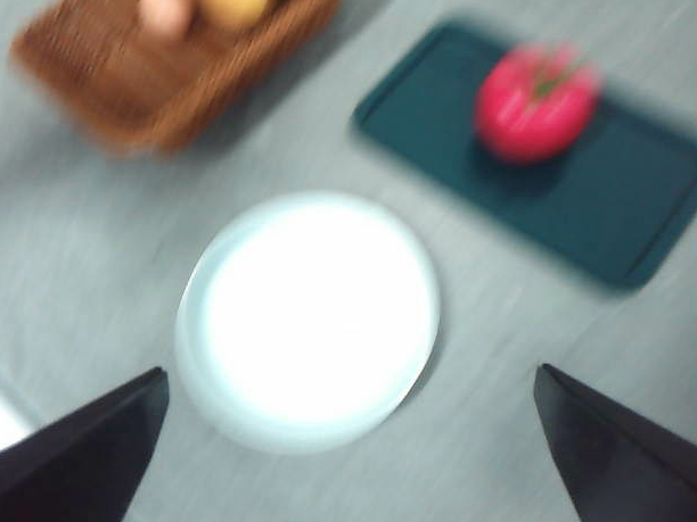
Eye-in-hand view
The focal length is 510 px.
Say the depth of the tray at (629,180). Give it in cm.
The depth is 39.2 cm.

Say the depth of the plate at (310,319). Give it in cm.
The depth is 38.2 cm.

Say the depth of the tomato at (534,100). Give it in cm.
The depth is 36.1 cm.

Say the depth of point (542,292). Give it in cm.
The depth is 37.1 cm.

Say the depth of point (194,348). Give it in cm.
The depth is 37.3 cm.

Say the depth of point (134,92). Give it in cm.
The depth is 47.6 cm.

